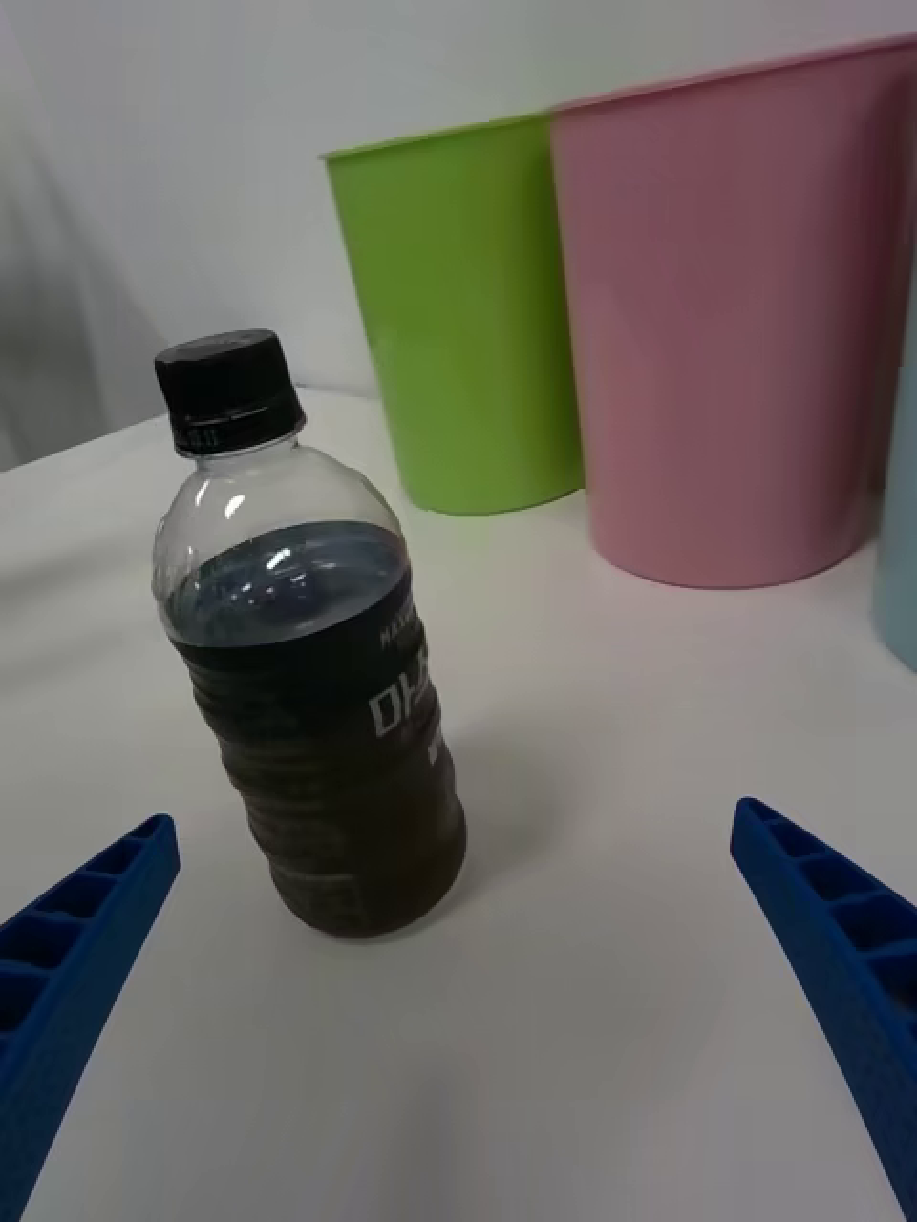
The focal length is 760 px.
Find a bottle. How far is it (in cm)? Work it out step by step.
Position in the image: (318, 659)
Opposite edges: (183, 663), (415, 605)
Span in pixels = sqrt((415 - 183)**2 + (663 - 605)**2) = 239 px
Actual span ~ 6.2 cm
Depth = focal length * actual span / span in pixels = 760 * 6.2 / 239 = 19.7 cm
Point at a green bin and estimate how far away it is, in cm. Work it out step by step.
Position in the image: (469, 316)
Opposite edges: (436, 131), (508, 510)
Span in pixels = sqrt((508 - 436)**2 + (510 - 131)**2) = 386 px
Actual span ~ 22.4 cm
Depth = focal length * actual span / span in pixels = 760 * 22.4 / 386 = 44.1 cm
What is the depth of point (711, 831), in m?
0.26
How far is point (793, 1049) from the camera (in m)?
0.20
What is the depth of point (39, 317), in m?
1.52
